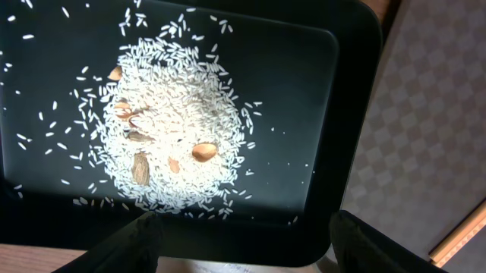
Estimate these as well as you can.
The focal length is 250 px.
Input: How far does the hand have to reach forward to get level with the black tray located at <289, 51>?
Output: It's 12.4 centimetres.
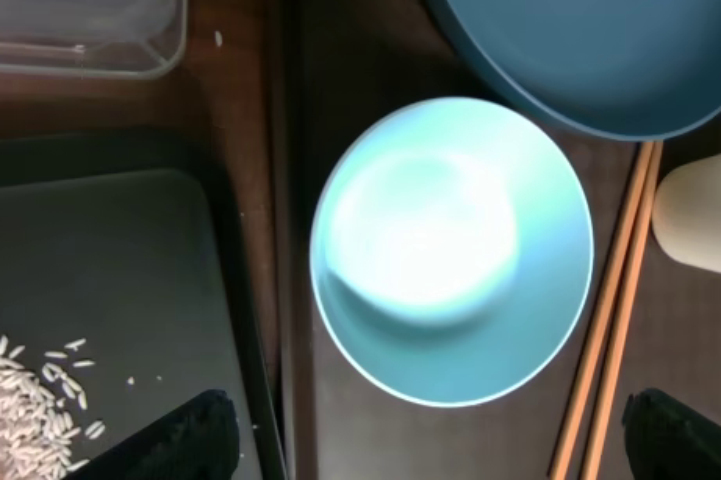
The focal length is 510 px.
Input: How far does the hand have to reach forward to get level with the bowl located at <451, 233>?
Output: It's 14.8 centimetres.
